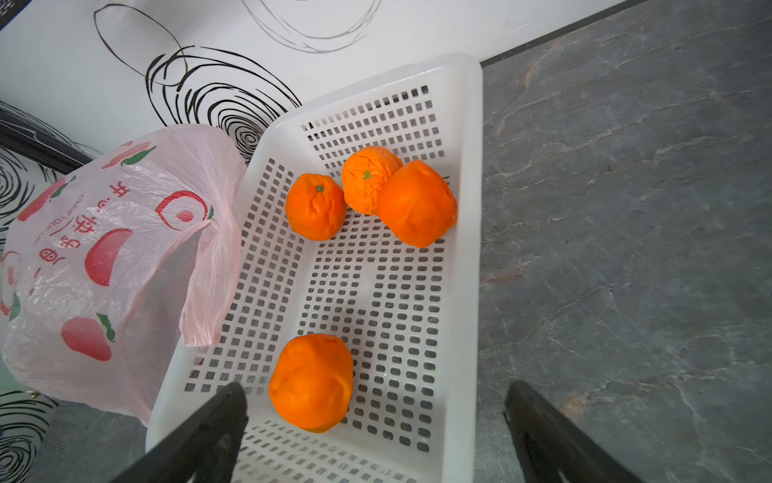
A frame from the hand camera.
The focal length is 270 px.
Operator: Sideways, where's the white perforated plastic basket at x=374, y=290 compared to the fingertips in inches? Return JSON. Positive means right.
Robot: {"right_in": -0.3}
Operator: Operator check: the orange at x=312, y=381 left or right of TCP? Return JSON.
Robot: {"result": "left"}
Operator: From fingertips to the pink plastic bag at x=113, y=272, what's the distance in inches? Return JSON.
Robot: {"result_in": 13.6}
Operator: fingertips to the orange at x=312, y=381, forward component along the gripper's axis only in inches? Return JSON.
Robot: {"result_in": 3.4}
